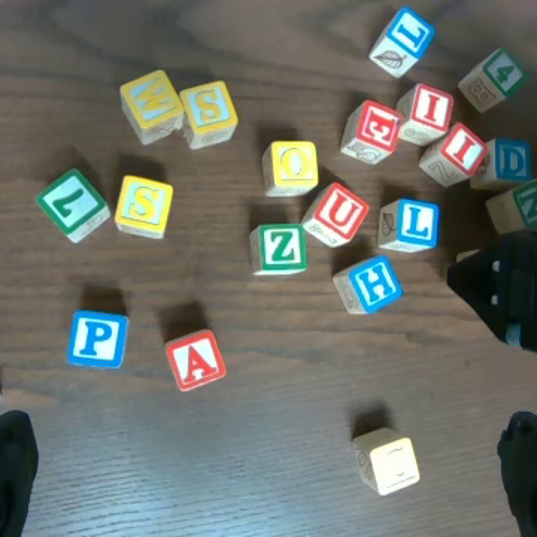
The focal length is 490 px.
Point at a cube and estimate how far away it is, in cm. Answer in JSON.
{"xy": [407, 230], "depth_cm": 33.0}
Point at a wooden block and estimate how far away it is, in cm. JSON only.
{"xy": [388, 469], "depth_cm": 31.0}
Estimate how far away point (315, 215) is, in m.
0.316
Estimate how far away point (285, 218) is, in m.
0.344
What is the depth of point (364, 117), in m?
0.331
